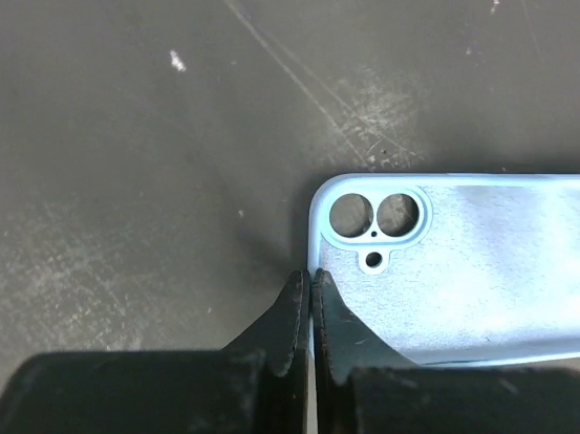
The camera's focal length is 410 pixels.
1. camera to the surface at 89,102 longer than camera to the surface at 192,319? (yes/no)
no
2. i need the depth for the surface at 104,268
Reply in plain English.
That's 139mm.
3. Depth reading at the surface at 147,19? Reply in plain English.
126mm from the camera.
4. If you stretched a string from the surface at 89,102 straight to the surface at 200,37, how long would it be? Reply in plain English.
About 39mm, straight-line.
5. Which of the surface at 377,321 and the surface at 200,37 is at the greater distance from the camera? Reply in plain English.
The surface at 377,321 is further.
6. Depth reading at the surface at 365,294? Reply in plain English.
Roughly 155mm from the viewpoint.
